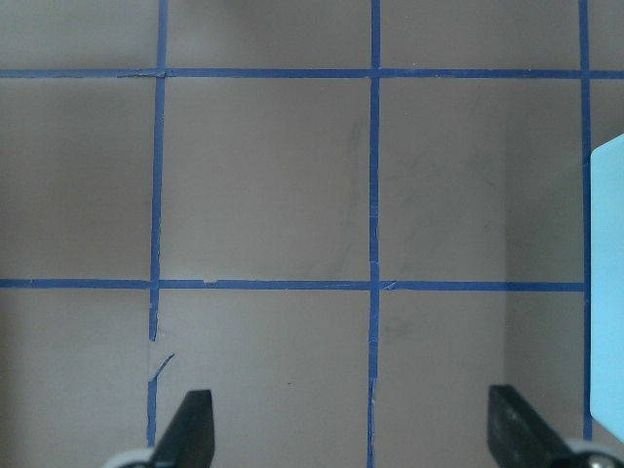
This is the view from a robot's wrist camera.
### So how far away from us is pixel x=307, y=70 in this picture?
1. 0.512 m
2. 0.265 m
1

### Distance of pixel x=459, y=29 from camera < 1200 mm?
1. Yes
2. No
1

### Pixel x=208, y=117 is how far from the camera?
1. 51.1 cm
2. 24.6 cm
1

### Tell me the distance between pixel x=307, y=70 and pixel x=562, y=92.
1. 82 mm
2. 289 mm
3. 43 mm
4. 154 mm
2

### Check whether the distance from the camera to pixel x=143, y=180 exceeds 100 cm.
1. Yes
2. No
2

